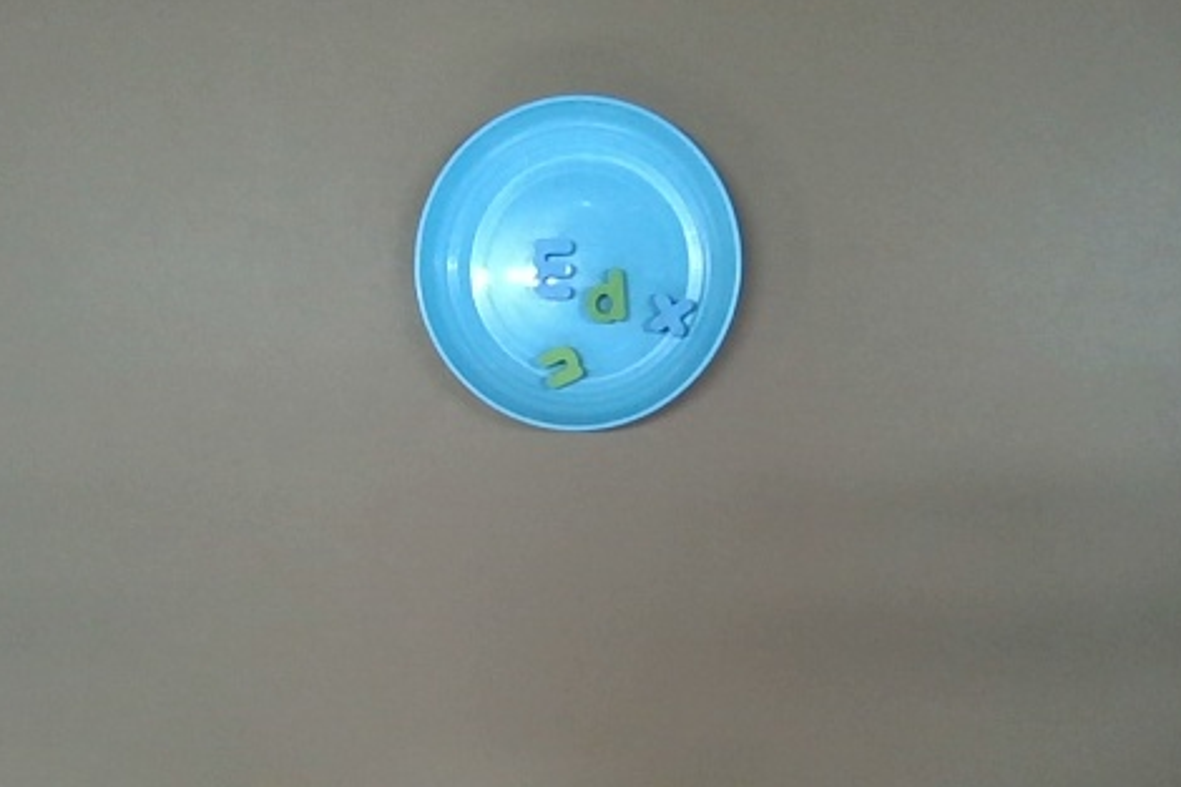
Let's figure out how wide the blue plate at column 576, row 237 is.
7.8 inches
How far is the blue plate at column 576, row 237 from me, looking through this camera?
23.9 inches
